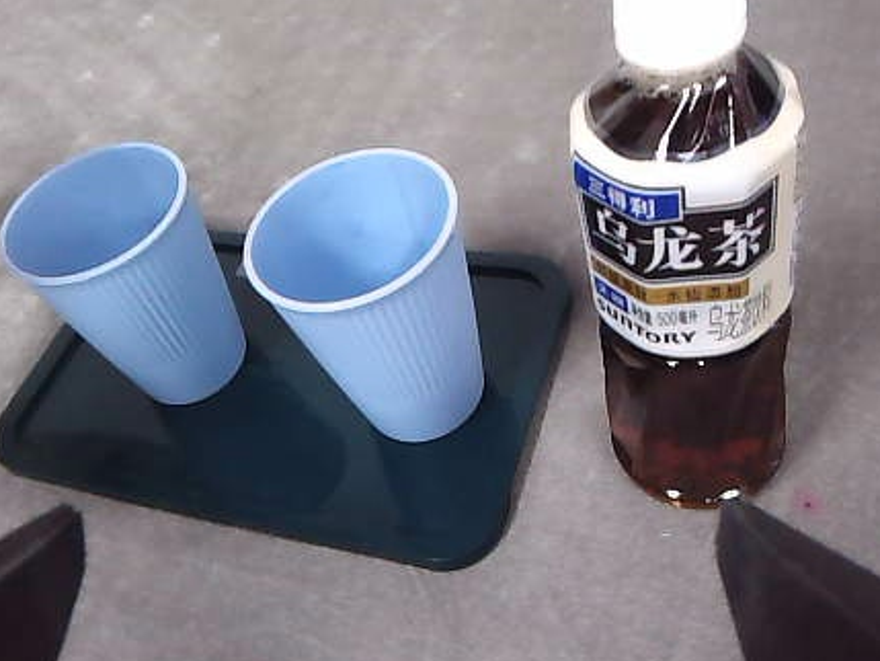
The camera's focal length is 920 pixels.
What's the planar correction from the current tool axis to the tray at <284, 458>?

Left: 2.1 in, then down: 5.5 in.

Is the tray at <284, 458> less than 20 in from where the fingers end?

Yes.

